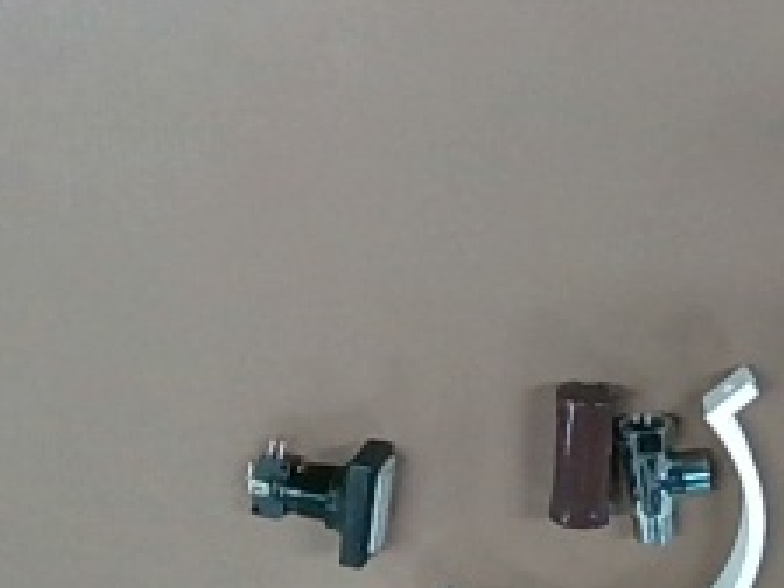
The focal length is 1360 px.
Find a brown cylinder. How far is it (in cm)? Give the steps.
Position in the image: (582, 400)
Edge pixels: (579, 527), (588, 384)
Size in the image = sqrt((588 - 579)^2 + (527 - 384)^2) = 143 px
Real size ≈ 6.4 cm
Depth = focal length * real size / size in the image = 1360 * 6.4 / 143 = 60.9 cm
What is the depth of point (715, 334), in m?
0.62
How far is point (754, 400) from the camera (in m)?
0.62
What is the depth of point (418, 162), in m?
0.60
